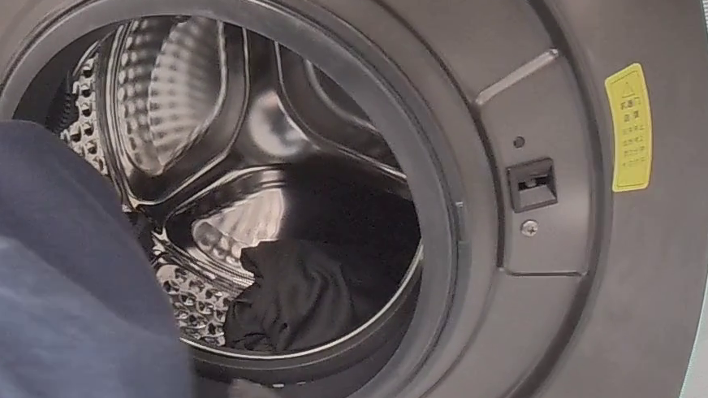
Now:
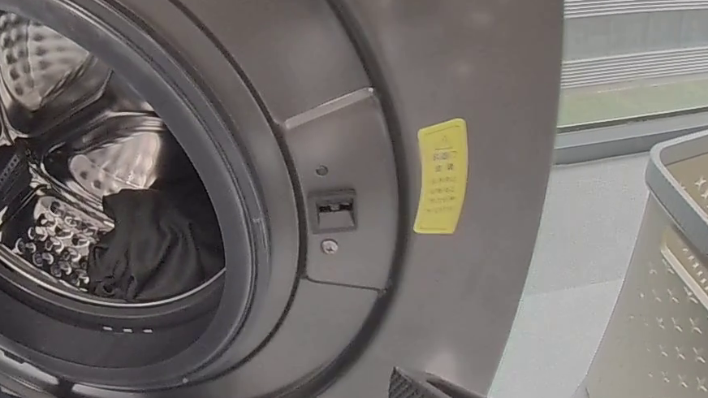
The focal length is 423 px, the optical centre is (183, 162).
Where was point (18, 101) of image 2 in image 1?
[139, 169]
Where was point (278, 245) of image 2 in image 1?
[477, 235]
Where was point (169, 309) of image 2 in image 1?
[332, 353]
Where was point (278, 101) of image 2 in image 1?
[469, 76]
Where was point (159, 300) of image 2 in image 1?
[317, 346]
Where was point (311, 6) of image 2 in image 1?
out of view
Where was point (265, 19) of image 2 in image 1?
out of view
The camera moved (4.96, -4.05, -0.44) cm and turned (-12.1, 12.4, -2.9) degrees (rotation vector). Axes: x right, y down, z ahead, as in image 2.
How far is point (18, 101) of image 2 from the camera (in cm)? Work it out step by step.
In image 1: (139, 169)
Lens distortion: too large to triangulate
Estimated depth: about 57.5 cm
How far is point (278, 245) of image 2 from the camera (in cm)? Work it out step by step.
In image 1: (477, 235)
Lens distortion: too large to triangulate
Estimated depth: about 20.7 cm
